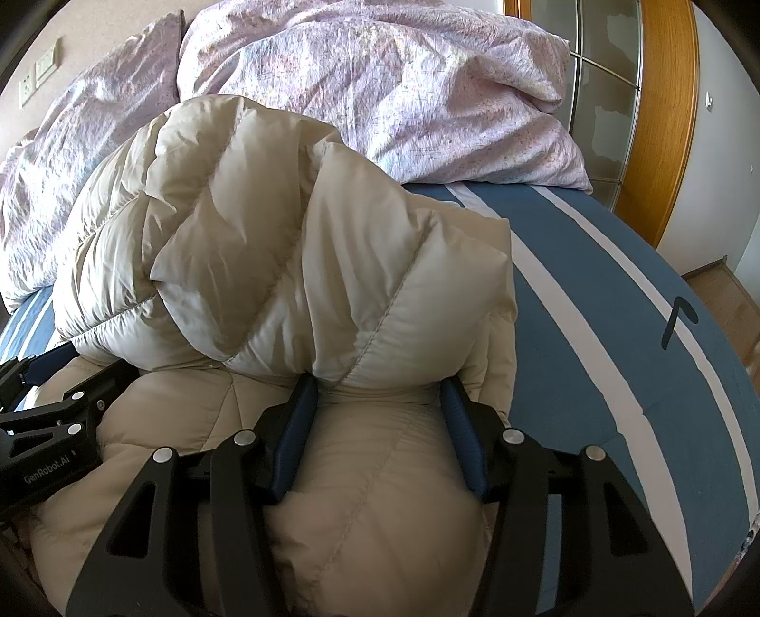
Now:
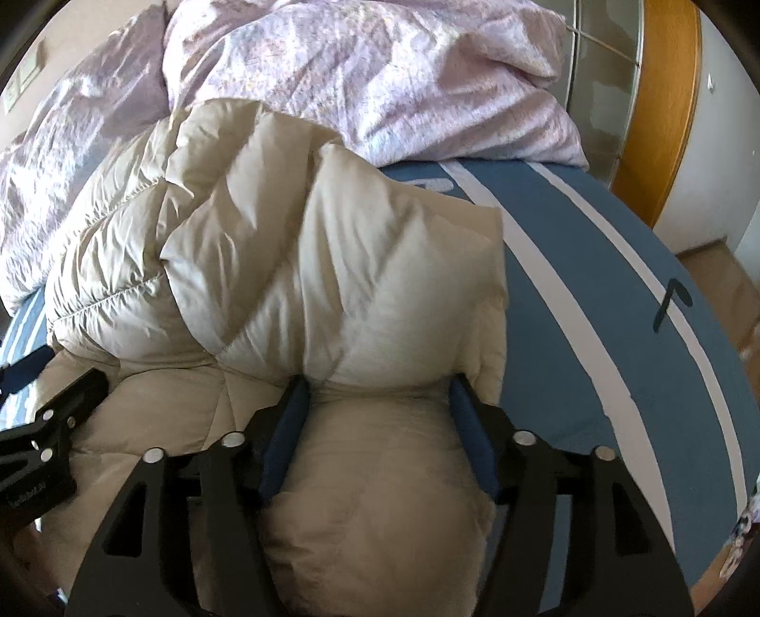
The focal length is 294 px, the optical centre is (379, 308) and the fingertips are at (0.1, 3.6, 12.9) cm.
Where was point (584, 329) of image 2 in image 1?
[591, 343]
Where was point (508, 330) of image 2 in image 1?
[517, 341]
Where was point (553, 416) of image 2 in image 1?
[564, 428]
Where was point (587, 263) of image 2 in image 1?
[593, 281]
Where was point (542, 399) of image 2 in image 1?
[553, 412]
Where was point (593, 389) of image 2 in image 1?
[605, 405]
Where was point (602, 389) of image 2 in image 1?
[613, 405]
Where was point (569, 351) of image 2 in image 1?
[578, 365]
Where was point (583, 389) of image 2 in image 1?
[594, 403]
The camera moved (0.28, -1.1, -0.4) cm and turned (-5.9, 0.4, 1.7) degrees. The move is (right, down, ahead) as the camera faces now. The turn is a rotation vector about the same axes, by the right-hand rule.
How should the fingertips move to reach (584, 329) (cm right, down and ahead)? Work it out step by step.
Same point in image 1: (591, 343)
Lens distortion: too large to triangulate
Depth by eye ~ 16.7 cm
Right of the camera ~ 14.1 cm
Down from the camera ~ 1.5 cm
From the fingertips = (right, down, depth) - fingertips = (14.1, 1.5, 16.7) - (0.1, 3.6, 12.9) = (14.0, -2.1, 3.8) cm
Between the fingers? no
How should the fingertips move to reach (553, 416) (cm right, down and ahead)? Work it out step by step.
Same point in image 1: (564, 428)
Lens distortion: too large to triangulate
Depth by eye ~ 13.4 cm
Right of the camera ~ 9.6 cm
Down from the camera ~ 6.0 cm
From the fingertips = (right, down, depth) - fingertips = (9.6, 6.0, 13.4) - (0.1, 3.6, 12.9) = (9.5, 2.4, 0.5) cm
Between the fingers? no
